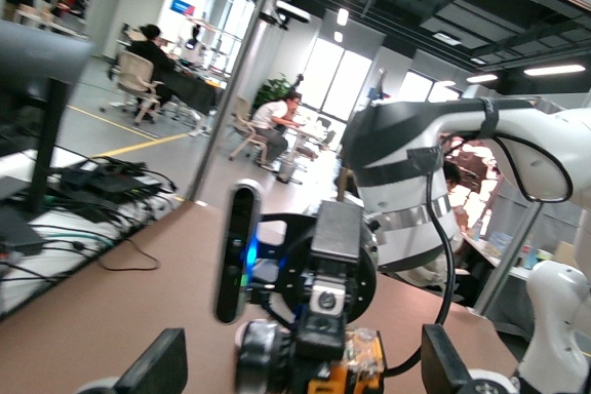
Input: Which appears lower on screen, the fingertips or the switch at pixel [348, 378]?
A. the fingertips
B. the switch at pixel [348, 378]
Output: B. the switch at pixel [348, 378]
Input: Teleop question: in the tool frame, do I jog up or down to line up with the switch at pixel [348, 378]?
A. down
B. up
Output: A. down
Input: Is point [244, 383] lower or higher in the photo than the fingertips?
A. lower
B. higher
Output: A. lower
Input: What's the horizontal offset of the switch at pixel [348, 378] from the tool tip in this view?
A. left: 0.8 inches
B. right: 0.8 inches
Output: B. right: 0.8 inches
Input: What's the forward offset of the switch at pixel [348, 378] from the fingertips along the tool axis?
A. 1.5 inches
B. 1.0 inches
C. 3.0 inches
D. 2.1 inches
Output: D. 2.1 inches
